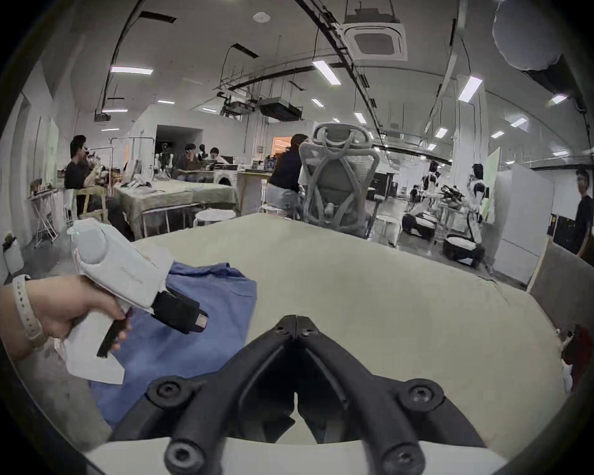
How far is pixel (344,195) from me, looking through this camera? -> 1133 mm
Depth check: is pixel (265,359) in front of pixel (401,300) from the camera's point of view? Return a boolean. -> true
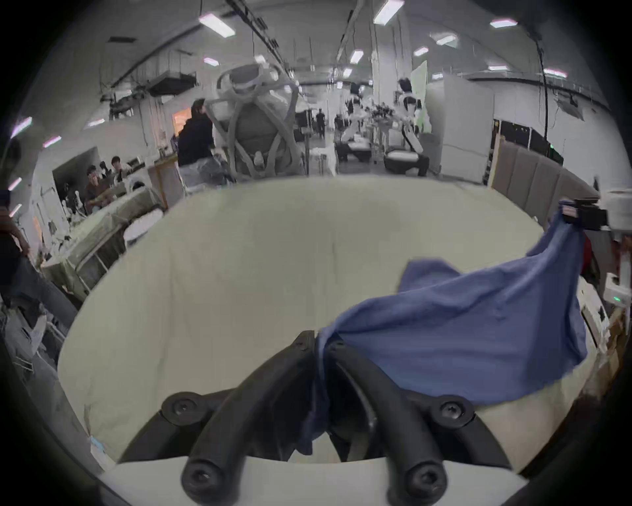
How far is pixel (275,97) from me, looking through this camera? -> 722 mm
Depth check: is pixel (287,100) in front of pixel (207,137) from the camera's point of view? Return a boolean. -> true
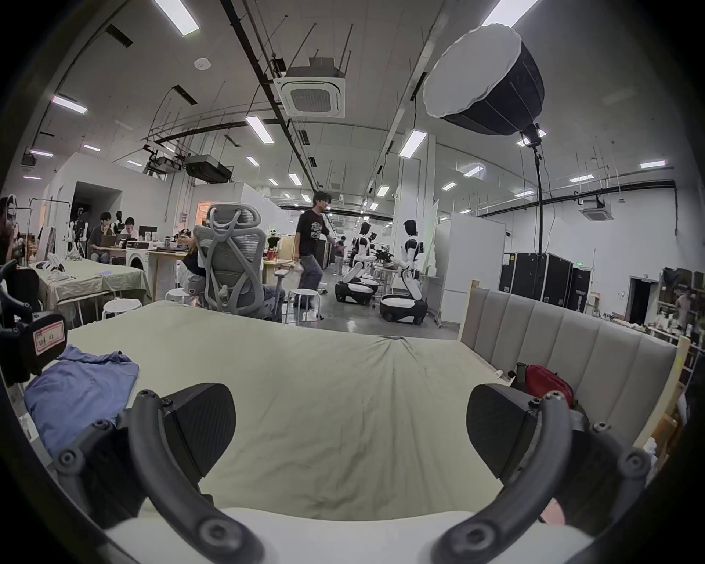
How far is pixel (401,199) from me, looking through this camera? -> 5702 mm
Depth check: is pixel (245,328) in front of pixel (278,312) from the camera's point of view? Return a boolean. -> true
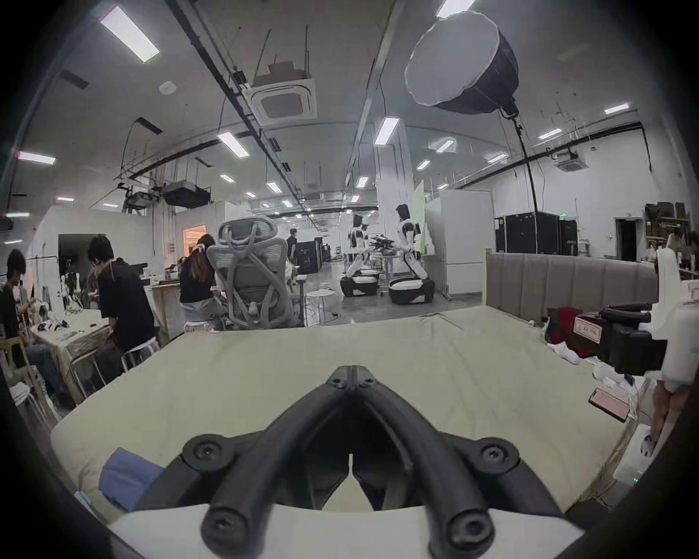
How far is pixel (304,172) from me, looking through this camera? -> 7112 mm
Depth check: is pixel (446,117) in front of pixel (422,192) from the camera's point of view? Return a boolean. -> false
